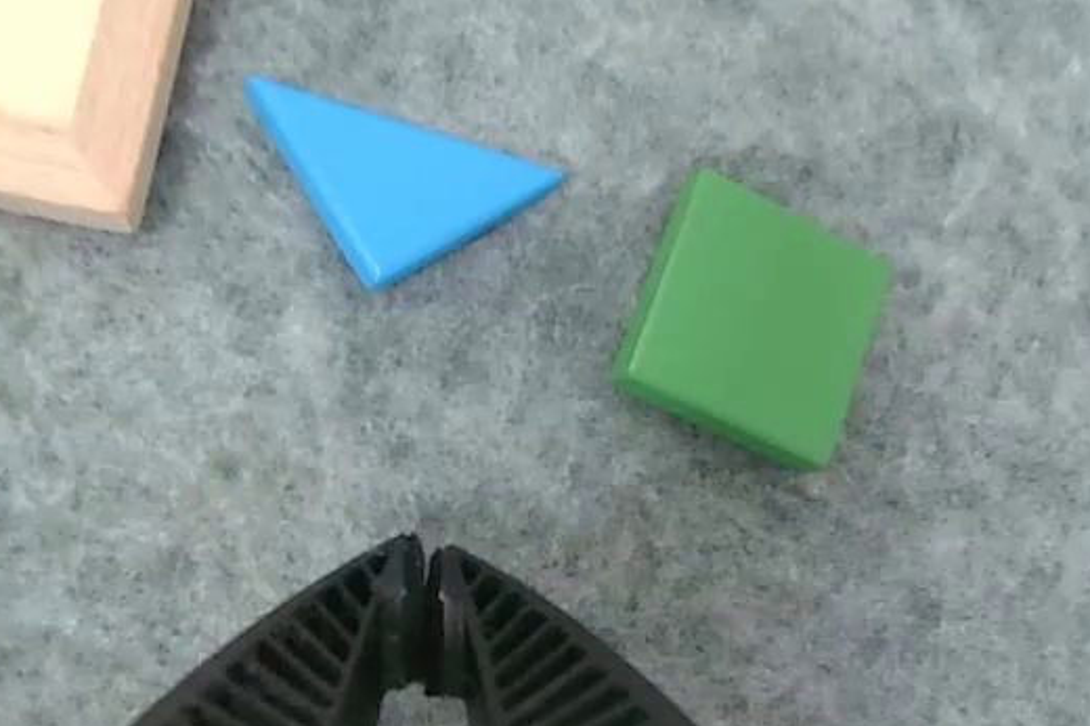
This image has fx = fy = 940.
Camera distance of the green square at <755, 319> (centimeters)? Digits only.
14.3
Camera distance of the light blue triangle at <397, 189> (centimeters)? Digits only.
13.5
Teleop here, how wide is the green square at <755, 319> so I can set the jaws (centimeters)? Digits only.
3.6
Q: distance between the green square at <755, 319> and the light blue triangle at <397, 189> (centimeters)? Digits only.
5.7
